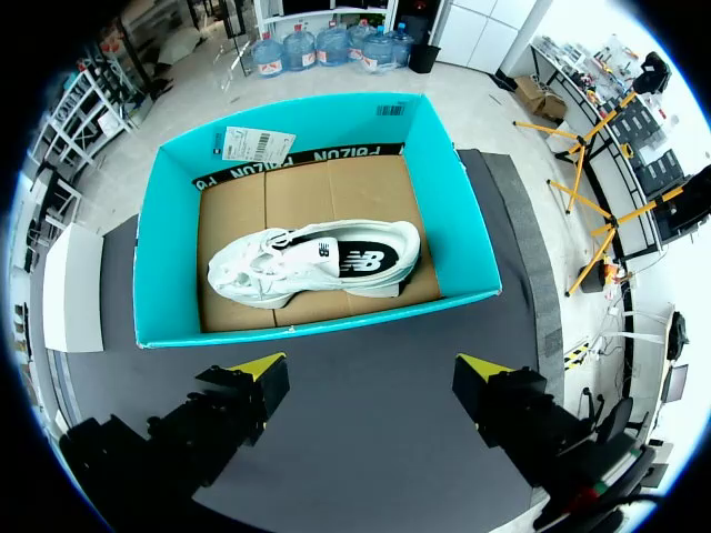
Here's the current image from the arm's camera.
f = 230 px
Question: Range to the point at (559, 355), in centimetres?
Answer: approximately 36.2 cm

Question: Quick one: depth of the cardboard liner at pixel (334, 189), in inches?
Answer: approximately 14.5 in

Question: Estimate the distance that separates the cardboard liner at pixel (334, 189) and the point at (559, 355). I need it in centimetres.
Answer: approximately 56.6 cm

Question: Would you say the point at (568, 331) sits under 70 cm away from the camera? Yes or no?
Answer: no

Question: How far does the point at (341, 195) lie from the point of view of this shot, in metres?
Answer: approximately 0.366 m

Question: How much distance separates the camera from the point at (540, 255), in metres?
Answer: approximately 0.398 m

